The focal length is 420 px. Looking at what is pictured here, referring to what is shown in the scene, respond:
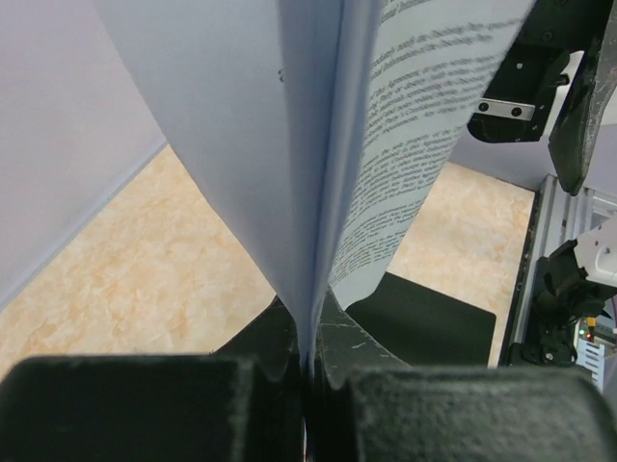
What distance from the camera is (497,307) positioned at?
26.33 inches

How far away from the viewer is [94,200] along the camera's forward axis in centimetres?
73.9

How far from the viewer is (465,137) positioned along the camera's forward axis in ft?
2.85

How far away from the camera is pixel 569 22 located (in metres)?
0.22

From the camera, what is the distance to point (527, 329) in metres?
0.64

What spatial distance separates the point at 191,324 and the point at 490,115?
1.686 feet

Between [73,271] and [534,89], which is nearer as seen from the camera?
[534,89]

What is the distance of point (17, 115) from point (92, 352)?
0.34 meters

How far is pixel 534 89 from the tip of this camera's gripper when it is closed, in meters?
0.20

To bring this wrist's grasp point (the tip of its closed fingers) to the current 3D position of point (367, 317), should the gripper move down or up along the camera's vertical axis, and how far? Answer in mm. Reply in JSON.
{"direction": "down", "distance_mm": 115}

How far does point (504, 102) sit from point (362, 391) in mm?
272

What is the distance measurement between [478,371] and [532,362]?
68.0 cm

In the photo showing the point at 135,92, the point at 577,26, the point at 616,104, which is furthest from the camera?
the point at 135,92

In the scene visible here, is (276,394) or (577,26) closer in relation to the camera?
(276,394)

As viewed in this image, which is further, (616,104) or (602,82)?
(616,104)

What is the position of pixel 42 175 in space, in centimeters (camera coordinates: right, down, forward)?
(-40.3, -8.4, 62.5)

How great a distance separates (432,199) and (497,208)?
0.13m

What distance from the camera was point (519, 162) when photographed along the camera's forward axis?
85.5 cm

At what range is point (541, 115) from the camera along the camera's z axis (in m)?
0.26

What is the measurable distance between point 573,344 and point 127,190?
79.2 centimetres

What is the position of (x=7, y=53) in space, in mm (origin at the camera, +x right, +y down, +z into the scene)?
(-375, -221, 510)

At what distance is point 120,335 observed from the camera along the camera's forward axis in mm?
612

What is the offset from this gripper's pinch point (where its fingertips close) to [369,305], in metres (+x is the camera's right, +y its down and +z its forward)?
(0.097, 0.099, 0.510)

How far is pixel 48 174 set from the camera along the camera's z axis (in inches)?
24.98

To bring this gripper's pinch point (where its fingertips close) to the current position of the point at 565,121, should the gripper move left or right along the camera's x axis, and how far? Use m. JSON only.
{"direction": "right", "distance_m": 0.131}

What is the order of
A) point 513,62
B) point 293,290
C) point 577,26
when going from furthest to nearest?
point 513,62, point 577,26, point 293,290

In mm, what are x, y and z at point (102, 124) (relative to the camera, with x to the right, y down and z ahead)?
(-347, -179, 695)
